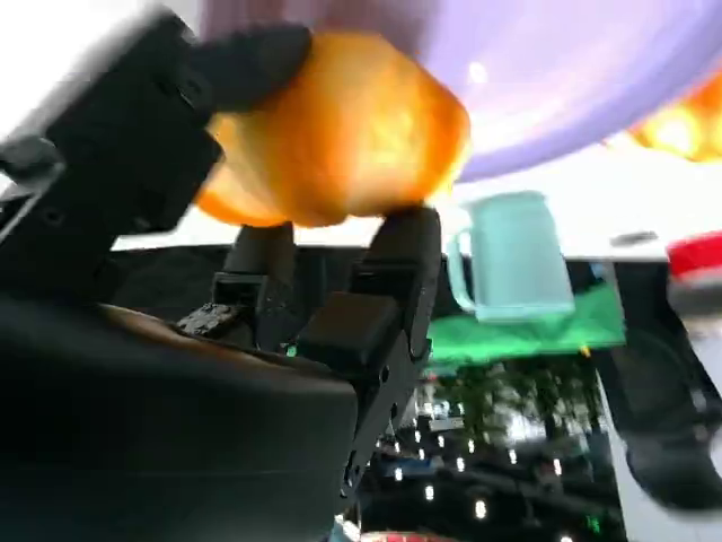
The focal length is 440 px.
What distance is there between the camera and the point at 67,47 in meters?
0.162

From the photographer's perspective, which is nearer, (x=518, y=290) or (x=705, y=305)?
(x=518, y=290)

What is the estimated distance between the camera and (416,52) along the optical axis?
178 millimetres

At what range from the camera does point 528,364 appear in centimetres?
423.3

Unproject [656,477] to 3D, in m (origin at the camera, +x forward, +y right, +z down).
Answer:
(1.095, 0.738, 0.507)

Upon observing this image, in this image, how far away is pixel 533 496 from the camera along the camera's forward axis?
4190mm

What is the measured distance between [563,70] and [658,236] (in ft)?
1.330

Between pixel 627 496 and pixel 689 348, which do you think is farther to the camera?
pixel 627 496

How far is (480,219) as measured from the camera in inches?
14.35

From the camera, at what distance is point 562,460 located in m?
4.176

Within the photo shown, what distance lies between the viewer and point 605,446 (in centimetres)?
409.2

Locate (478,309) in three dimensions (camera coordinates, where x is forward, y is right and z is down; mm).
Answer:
(357, 95, 28)

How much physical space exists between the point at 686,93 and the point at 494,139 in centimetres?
8.7

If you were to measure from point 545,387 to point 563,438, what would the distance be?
56.9 centimetres

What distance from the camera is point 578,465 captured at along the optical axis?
411.2cm

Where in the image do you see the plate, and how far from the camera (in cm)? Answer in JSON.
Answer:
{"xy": [587, 68], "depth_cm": 19.3}

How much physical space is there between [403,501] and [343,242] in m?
4.794

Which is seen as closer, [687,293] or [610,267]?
[610,267]
